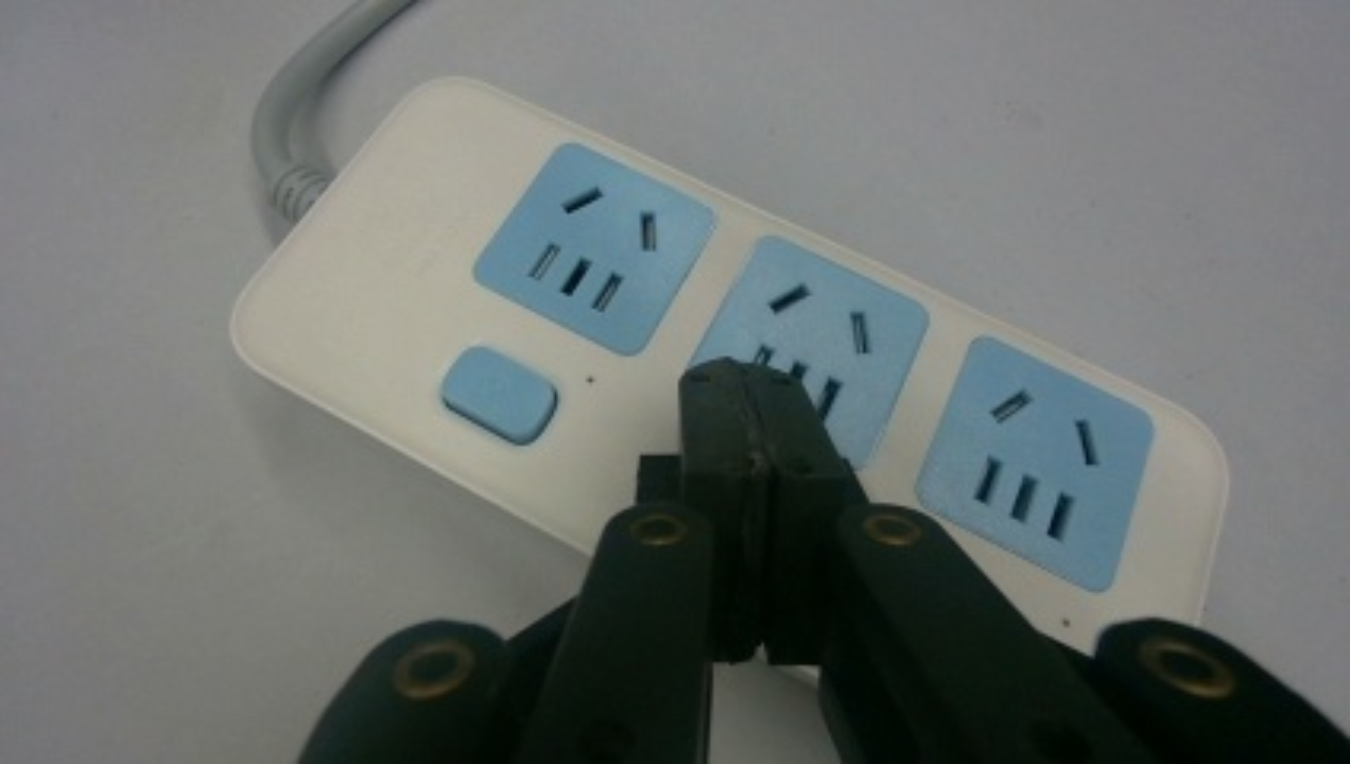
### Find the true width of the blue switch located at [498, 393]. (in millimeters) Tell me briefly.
The blue switch located at [498, 393] is approximately 12 millimeters in width.

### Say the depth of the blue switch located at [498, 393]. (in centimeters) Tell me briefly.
The distance from the camera to the blue switch located at [498, 393] is 11.3 centimeters.

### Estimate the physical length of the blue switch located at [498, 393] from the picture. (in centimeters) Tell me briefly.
At its longest, the blue switch located at [498, 393] measures roughly 1.9 centimeters.

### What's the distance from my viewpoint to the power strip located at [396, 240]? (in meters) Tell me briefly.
The camera is separated from the power strip located at [396, 240] by 0.123 meters.

